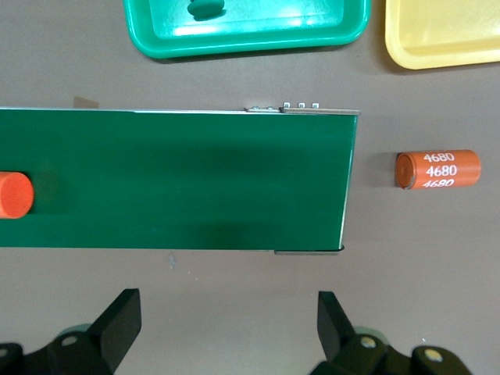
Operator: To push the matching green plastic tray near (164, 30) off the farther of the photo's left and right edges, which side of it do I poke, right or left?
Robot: left
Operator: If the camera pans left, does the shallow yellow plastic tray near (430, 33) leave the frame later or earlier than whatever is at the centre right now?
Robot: earlier
